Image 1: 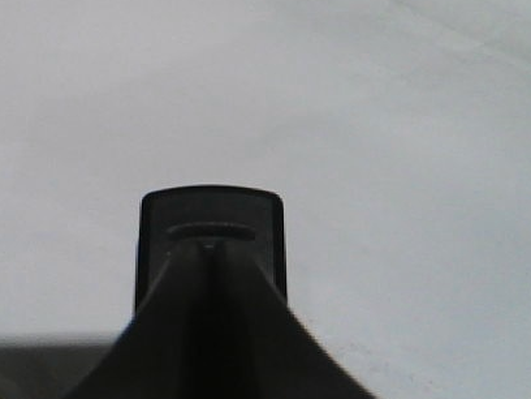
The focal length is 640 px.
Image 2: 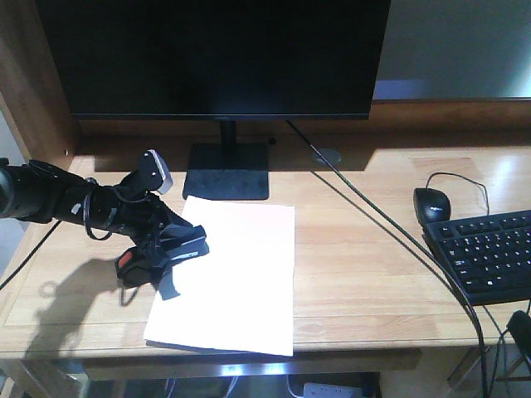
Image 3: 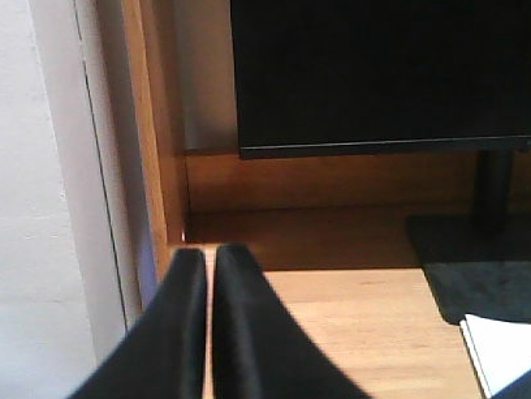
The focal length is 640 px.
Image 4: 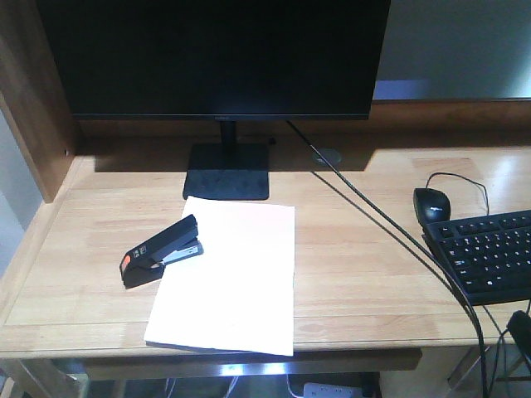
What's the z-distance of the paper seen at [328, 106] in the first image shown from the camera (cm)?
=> Its depth is about 22.9 cm.
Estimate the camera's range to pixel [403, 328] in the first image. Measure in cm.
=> 20.1 cm or so.
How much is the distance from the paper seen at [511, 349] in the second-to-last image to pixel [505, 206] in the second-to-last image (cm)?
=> Straight line: 19.1 cm.
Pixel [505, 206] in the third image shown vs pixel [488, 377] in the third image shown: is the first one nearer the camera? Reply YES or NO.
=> NO.
